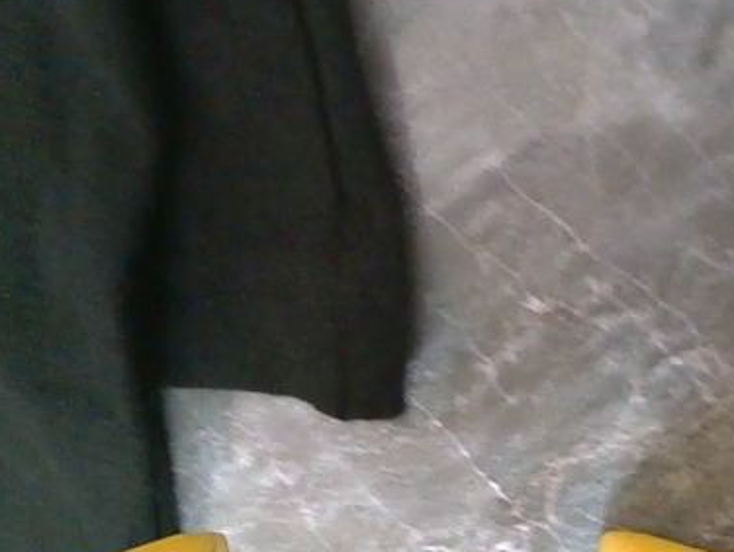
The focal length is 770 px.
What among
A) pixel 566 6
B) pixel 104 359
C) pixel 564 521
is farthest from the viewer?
pixel 104 359

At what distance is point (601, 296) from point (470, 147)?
21mm

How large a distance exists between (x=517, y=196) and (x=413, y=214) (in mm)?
13

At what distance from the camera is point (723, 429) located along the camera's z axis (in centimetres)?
7.8

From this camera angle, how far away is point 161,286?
10.8 centimetres

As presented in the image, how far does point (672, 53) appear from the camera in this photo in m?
0.07

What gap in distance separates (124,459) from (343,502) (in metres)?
0.04

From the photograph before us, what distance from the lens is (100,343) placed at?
0.371 feet

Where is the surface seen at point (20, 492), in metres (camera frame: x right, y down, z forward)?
(-0.060, 0.037, 0.135)

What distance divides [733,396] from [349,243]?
0.149 feet

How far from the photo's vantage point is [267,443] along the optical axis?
0.11 m

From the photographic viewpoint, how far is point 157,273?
10.7 cm

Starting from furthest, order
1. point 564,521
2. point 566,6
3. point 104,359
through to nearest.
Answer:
point 104,359, point 564,521, point 566,6

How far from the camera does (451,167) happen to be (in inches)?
3.25

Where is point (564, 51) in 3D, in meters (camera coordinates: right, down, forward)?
(0.019, -0.021, 0.072)

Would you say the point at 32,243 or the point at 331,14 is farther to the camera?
the point at 32,243

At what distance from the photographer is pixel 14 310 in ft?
0.38

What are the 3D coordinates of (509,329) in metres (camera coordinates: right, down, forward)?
(0.016, 0.006, 0.086)

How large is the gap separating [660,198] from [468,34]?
25mm

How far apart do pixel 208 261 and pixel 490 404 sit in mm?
41

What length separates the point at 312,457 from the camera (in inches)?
4.31

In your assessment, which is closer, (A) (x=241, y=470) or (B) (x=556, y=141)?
(B) (x=556, y=141)

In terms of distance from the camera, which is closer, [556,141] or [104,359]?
[556,141]
